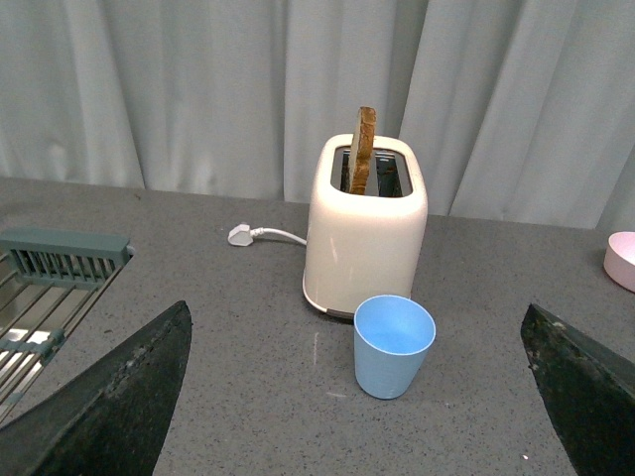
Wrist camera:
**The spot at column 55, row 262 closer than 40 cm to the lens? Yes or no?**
No

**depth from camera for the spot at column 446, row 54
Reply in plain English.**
From the viewpoint of this photo, the spot at column 446, row 54 is 58 cm away.

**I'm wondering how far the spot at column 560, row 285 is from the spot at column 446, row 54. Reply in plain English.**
distance from the spot at column 446, row 54 to the spot at column 560, row 285 is roughly 38 cm

